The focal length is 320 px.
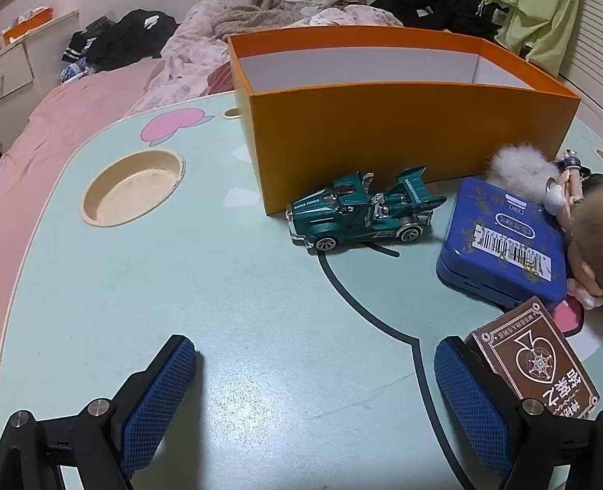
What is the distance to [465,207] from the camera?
0.14 m

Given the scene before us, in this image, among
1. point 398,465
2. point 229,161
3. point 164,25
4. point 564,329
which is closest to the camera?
point 398,465

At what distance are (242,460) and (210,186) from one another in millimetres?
147

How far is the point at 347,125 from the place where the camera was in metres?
0.13

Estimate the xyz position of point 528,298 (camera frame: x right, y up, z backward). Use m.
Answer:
(0.098, -0.023, -0.111)

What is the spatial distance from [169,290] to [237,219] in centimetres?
5.2

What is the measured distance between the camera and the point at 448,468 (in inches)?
3.32

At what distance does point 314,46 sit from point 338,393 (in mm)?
226

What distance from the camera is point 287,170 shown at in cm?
13.9

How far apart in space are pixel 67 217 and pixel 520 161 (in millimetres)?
291

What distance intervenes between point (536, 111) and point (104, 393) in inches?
10.83

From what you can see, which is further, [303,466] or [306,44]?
[306,44]

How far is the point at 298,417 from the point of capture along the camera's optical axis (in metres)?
0.10

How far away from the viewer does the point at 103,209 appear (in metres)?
0.18

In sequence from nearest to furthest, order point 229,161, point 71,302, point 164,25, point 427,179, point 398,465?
point 398,465 → point 71,302 → point 427,179 → point 229,161 → point 164,25

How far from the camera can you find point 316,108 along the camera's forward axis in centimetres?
11.7

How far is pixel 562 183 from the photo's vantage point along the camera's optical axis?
0.402 feet

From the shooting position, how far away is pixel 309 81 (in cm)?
22.6

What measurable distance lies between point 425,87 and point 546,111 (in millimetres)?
108

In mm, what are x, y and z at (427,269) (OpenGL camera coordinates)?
(59, -11, -141)

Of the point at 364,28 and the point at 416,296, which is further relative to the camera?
the point at 364,28

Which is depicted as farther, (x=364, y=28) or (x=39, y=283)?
(x=364, y=28)

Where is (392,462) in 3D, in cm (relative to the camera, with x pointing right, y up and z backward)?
(3.1, -7.6, -8.9)
